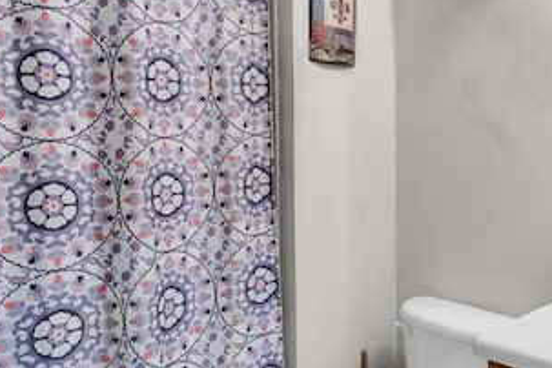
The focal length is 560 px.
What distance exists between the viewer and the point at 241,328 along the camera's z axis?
1.76 metres

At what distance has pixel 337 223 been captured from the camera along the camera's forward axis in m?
1.91

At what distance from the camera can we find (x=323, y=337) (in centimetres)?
190

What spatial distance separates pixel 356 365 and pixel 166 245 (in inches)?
33.2

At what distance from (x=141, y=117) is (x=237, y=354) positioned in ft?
2.47

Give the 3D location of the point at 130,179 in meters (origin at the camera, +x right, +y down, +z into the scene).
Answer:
(-0.36, -0.01, 1.55)

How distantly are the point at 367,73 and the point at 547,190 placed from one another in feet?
2.45

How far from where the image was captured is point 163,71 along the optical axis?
159 cm

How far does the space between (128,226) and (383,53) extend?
3.46 ft

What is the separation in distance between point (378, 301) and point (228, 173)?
765mm

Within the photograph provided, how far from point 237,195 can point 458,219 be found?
74 cm

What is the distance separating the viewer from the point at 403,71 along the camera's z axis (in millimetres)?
1991

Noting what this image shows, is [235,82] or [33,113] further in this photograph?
[235,82]

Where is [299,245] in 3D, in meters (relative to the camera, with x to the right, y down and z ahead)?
(0.09, 0.19, 1.81)

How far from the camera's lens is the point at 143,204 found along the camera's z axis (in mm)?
1562

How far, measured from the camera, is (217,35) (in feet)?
5.56

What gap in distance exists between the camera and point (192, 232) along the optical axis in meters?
1.65

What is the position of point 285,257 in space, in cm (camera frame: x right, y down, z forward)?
(4, 24, 185)

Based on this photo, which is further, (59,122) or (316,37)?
(316,37)

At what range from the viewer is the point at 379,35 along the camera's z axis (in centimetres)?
197

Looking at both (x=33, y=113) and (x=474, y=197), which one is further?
(x=474, y=197)
